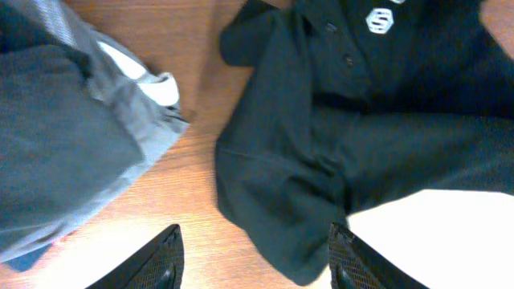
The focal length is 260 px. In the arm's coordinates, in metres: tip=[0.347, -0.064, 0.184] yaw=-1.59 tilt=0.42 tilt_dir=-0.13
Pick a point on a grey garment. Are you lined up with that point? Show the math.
Grey garment: pixel (34, 224)
Spot straight below the gripper: (248, 170)
Offset right in the image ≈ -0.149 m
Offset up in the image ≈ -0.026 m
Image right, in the arm's axes = (cos(yaw), sin(yaw)) = (cos(-1.59), sin(-1.59)) = (-0.019, -1.000)
Image up, in the arm's axes = (-sin(yaw), cos(yaw)) = (1.000, -0.019)
Move = offset right * image right + offset up * image up = -0.149 * (-0.019, -1.000) + (-0.026) * (1.000, -0.019) = (-0.023, 0.149) m
Target = tip + move = (0.347, -0.064) + (-0.023, 0.149) = (0.324, 0.085) m
Length of the move = sqrt((-0.023)^2 + 0.149^2) = 0.151 m
Lined up (within 0.02 m)? 0.151 >= 0.02, so no
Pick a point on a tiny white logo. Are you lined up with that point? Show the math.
Tiny white logo: pixel (379, 19)
Spot straight below the gripper: (248, 170)
Offset right in the image ≈ 0.141 m
Offset up in the image ≈ 0.165 m
Image right, in the arm's axes = (cos(yaw), sin(yaw)) = (cos(-1.59), sin(-1.59)) = (-0.019, -1.000)
Image up, in the arm's axes = (-sin(yaw), cos(yaw)) = (1.000, -0.019)
Move = offset right * image right + offset up * image up = 0.141 * (-0.019, -1.000) + 0.165 * (1.000, -0.019) = (0.162, -0.144) m
Target = tip + move = (0.347, -0.064) + (0.162, -0.144) = (0.509, -0.208) m
Length of the move = sqrt(0.162^2 + (-0.144)^2) = 0.217 m
Lined up (within 0.02 m)? 0.217 >= 0.02, so no
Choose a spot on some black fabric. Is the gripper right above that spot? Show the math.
Black fabric: pixel (370, 121)
Spot straight below the gripper: (248, 170)
Offset right in the image ≈ 0.125 m
Offset up in the image ≈ 0.052 m
Image right, in the arm's axes = (cos(yaw), sin(yaw)) = (cos(-1.59), sin(-1.59)) = (-0.019, -1.000)
Image up, in the arm's axes = (-sin(yaw), cos(yaw)) = (1.000, -0.019)
Move = offset right * image right + offset up * image up = 0.125 * (-0.019, -1.000) + 0.052 * (1.000, -0.019) = (0.050, -0.126) m
Target = tip + move = (0.347, -0.064) + (0.050, -0.126) = (0.397, -0.190) m
Length of the move = sqrt(0.050^2 + (-0.126)^2) = 0.136 m
Lined up (within 0.02 m)? 0.136 >= 0.02, so no
